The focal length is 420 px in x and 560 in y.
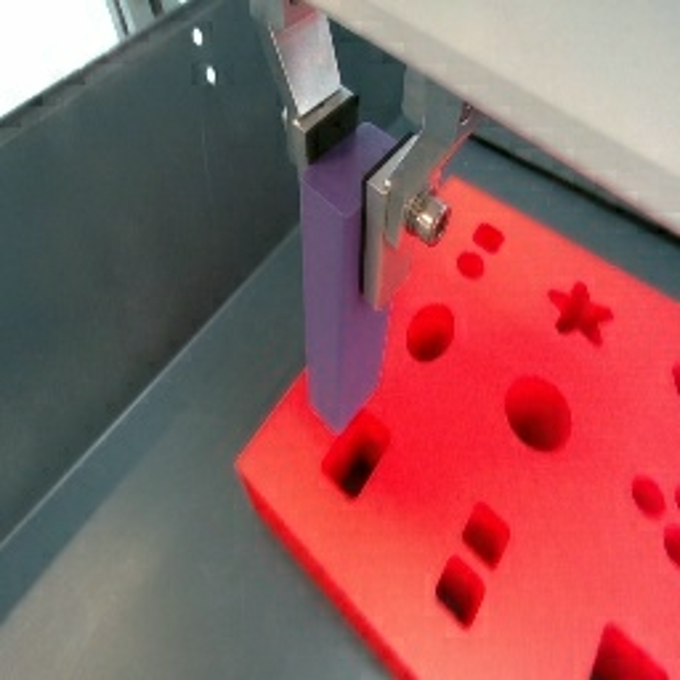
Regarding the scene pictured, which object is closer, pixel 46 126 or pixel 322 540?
pixel 322 540

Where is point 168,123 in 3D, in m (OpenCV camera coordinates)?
(-0.108, -0.107, 0.271)

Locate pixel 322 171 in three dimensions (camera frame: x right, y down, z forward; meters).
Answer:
(-0.003, -0.039, 0.128)

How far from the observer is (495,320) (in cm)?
25.6

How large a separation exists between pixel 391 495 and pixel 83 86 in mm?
241

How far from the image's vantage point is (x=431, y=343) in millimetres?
282

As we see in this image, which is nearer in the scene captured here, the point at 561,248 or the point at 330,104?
the point at 330,104

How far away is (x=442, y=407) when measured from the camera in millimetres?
231

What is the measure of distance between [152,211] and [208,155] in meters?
0.051

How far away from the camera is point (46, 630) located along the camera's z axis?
0.235 metres

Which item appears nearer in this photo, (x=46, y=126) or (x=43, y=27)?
(x=46, y=126)

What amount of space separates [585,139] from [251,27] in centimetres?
29.2

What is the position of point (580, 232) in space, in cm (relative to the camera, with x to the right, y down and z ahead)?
(21.4, -6.9, 35.4)

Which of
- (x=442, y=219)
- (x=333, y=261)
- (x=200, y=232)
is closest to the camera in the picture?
(x=442, y=219)

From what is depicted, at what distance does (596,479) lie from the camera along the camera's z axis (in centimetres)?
20.8

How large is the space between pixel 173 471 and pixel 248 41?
234 mm

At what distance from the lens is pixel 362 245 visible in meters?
0.134

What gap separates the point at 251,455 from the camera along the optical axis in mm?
225

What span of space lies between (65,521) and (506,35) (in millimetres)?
306

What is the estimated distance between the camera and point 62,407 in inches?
10.43

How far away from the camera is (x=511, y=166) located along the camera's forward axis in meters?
0.399

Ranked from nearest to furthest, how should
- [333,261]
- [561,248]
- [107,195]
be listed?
[333,261] → [107,195] → [561,248]
